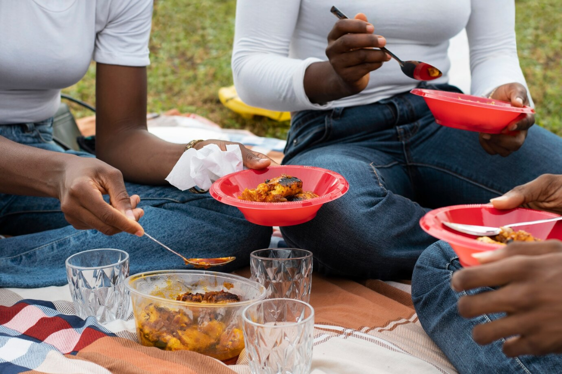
How far apart, point to point, are the red bowl held in hand located at column 280, row 210 and the white paper napkin located at column 205, row 166? 15.8 centimetres
What's the distance between the empty glass tumbler located at column 99, row 284 and the metal spoon located at column 405, row 66? 53.9 centimetres
Along the optical axis, what's the offset from the red bowl held in hand located at column 280, row 210 to the metal spoon located at column 405, row 66? 20.2 centimetres
what depth is the empty glass tumbler located at column 99, row 284 at 107.5 centimetres
What's the range from the camera to the spot at pixel column 407, row 140? 137.1 centimetres
Find the distance between the spot at pixel column 113, row 107 and the spot at pixel column 407, row 140. 45.6 centimetres
Which one is more in the foreground, the spot at pixel column 118, row 283 or the spot at pixel column 113, row 107? the spot at pixel column 118, row 283
